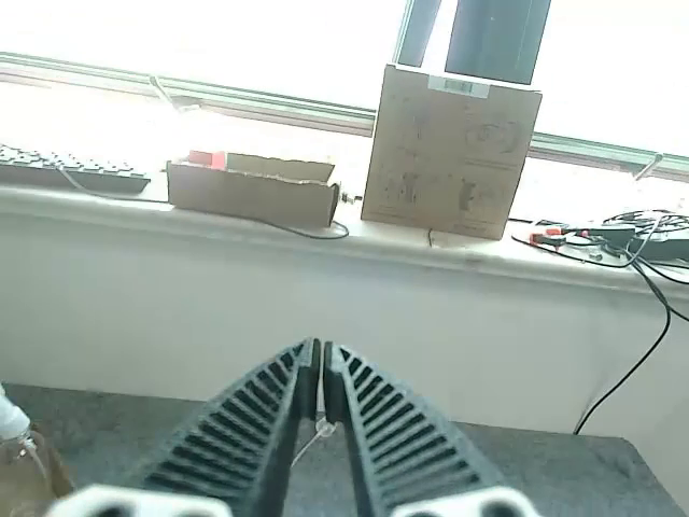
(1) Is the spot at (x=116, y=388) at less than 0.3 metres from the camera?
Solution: no
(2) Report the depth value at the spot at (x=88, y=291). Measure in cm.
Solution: 58.4
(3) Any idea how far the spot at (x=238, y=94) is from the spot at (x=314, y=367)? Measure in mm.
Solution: 759
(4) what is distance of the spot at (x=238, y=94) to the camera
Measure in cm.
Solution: 79.3
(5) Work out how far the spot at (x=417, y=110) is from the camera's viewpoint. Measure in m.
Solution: 0.517
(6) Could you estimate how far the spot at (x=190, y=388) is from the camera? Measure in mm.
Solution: 639
